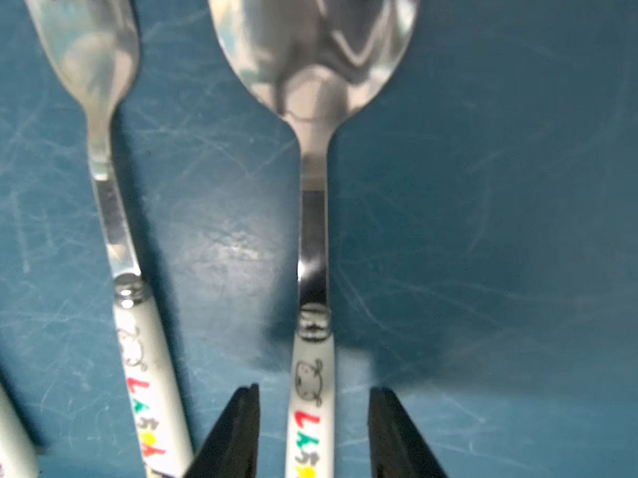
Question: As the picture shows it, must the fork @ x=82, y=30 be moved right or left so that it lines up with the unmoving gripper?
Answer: right

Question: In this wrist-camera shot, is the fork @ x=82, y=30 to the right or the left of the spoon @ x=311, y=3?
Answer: left

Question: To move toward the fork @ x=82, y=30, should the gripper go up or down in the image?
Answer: up

